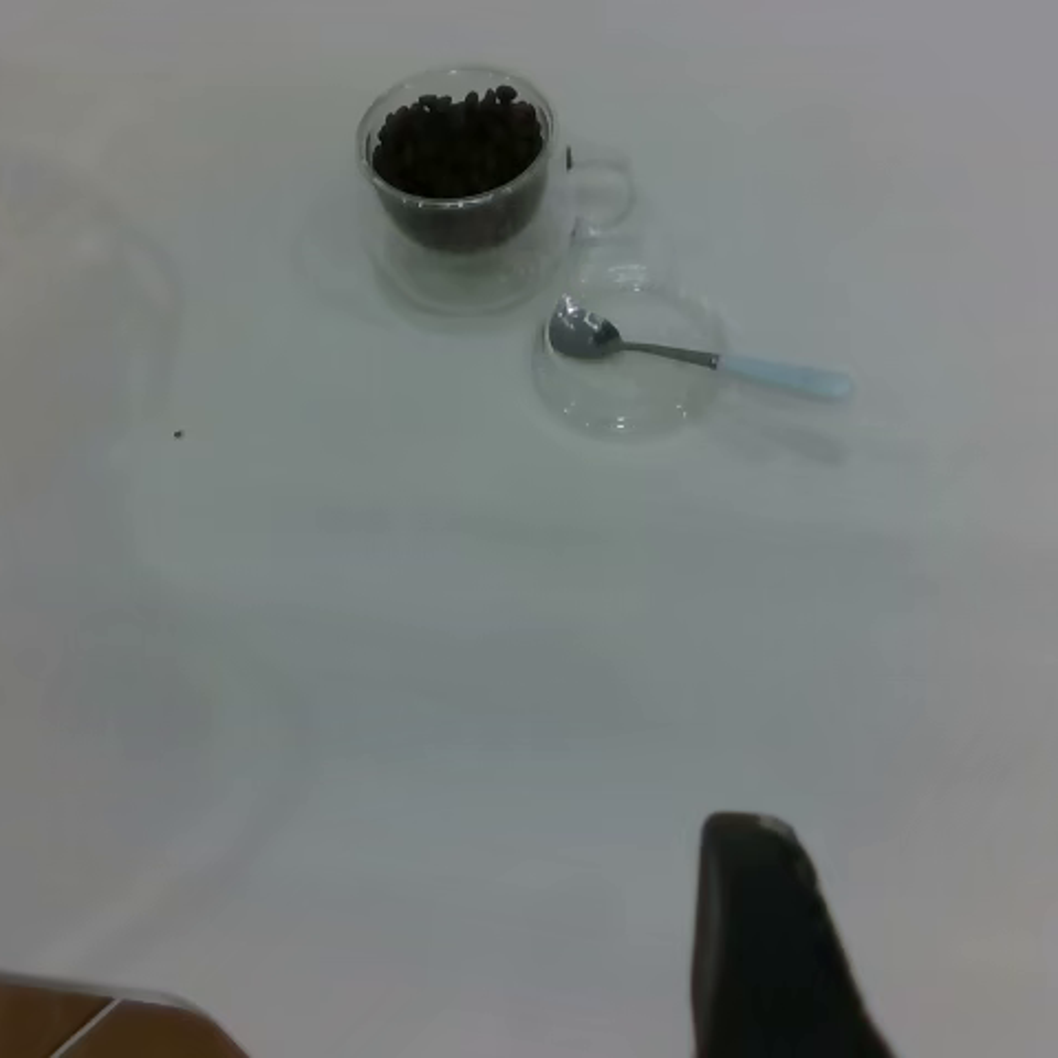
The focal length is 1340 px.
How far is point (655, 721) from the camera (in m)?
0.508
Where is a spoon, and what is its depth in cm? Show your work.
Location: (580, 331)
Opposite edges: (548, 320), (833, 400)
Span in the image = √((833 - 548)² + (400 - 320)²) = 296 px
Actual span ≈ 13.0 cm
Depth = focal length · actual span / span in the image = 1340 · 13.0 / 296 = 58.9 cm
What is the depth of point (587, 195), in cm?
65.3
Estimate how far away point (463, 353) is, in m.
0.610
